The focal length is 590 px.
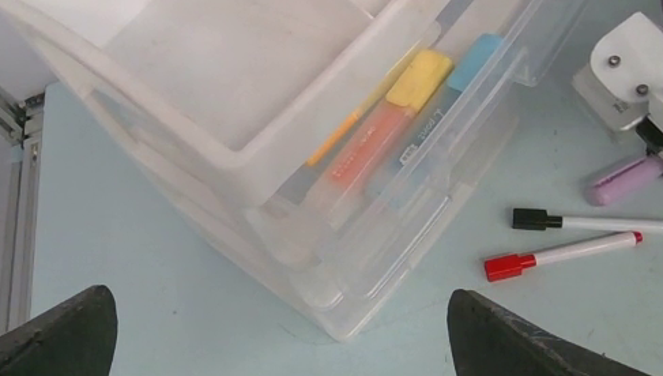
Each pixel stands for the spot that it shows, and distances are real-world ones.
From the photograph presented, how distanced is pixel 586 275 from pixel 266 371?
0.774 ft

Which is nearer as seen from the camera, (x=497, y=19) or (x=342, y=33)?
(x=342, y=33)

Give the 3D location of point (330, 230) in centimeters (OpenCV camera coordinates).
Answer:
(-0.1, 2.3, 30.7)

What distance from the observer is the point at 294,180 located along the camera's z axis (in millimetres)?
311

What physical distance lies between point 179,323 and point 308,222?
21.6cm

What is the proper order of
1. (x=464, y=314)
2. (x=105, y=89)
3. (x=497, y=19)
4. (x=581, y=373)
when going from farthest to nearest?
(x=497, y=19)
(x=105, y=89)
(x=464, y=314)
(x=581, y=373)

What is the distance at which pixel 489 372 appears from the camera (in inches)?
4.70

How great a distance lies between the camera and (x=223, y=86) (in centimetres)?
29.8

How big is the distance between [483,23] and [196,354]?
31.2 cm

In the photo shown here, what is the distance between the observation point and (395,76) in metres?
0.332

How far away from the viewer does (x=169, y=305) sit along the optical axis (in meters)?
0.474

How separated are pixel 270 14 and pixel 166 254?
26.5 cm

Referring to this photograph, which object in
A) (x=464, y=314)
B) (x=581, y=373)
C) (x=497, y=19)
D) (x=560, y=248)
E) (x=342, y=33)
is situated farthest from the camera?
(x=560, y=248)

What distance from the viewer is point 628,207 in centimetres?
43.3

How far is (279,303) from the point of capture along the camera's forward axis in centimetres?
45.3

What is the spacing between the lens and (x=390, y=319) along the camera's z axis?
427 mm

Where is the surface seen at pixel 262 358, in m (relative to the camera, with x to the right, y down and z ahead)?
(-0.053, 0.130, 0.432)

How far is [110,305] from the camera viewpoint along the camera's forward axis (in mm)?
145

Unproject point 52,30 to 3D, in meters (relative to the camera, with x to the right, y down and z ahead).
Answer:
(-0.125, -0.070, 0.256)

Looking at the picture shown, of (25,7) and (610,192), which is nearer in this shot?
(25,7)

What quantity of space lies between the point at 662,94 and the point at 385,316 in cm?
22.7

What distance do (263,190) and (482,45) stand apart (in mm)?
164
